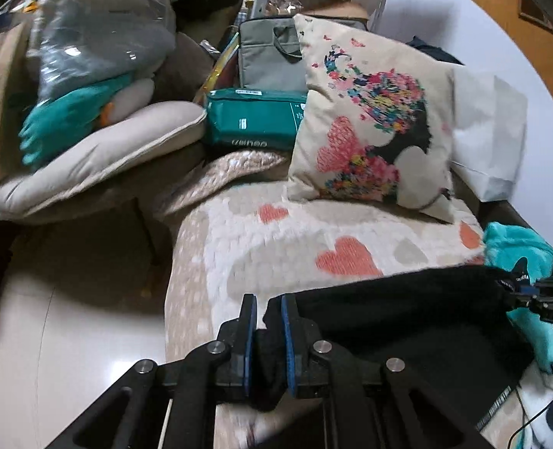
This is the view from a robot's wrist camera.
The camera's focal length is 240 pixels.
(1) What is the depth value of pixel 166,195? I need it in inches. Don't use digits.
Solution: fourteen inches
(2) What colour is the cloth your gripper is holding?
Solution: The cloth is black.
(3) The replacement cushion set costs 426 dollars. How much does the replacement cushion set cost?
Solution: 426 dollars
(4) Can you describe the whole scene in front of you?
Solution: I'm looking at a cluttered piece of furniture covered with a patterned cloth, with a decorated cushion, a teal package and some bags piled towards the back. A dark piece of fabric is stretched across the front, with a gripper at the near end and another at the right edge. To the left there is a pale padded seat and a shiny light-coloured floor.
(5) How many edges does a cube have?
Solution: Twelve edges
